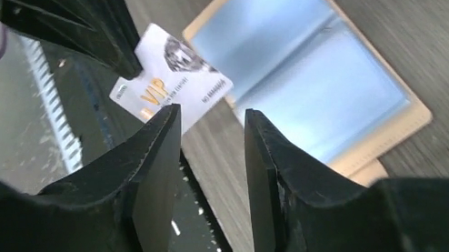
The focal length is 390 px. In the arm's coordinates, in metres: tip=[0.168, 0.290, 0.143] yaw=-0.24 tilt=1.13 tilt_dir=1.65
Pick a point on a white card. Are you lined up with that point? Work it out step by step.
White card: at (178, 79)
Where the gripper would land if lowered vertically: (319, 121)
Error right in the image: about -0.055 m
Error up in the image: about 0.022 m
Image right, in the arm's axes = (cos(yaw), sin(yaw)) = (cos(-0.24), sin(-0.24)) = (0.971, -0.238)
Image up, in the arm's axes = (-sin(yaw), cos(yaw)) = (0.238, 0.971)
Move = error right * image right + error up * image up = -0.055 * (0.971, -0.238) + 0.022 * (0.238, 0.971) = (-0.048, 0.034) m
Goal = tip + move = (0.168, 0.290) + (-0.048, 0.034) = (0.120, 0.324) m
Length of the move = sqrt((-0.048)^2 + 0.034^2) = 0.059 m
Lined up (within 0.02 m)? 0.059 >= 0.02, so no
